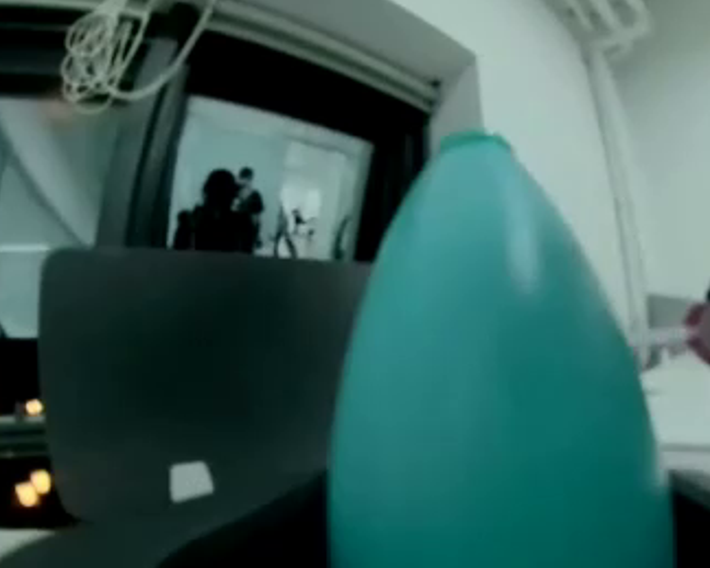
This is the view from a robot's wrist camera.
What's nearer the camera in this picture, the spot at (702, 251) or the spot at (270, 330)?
spot at (270, 330)
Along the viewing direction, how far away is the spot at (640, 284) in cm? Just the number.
109.5
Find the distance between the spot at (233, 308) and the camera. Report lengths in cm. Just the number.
33.6
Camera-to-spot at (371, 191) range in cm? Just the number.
120.4
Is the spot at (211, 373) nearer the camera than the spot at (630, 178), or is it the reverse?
spot at (211, 373)
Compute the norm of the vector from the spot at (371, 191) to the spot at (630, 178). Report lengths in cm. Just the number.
125.3
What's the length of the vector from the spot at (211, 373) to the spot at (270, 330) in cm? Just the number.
6.9
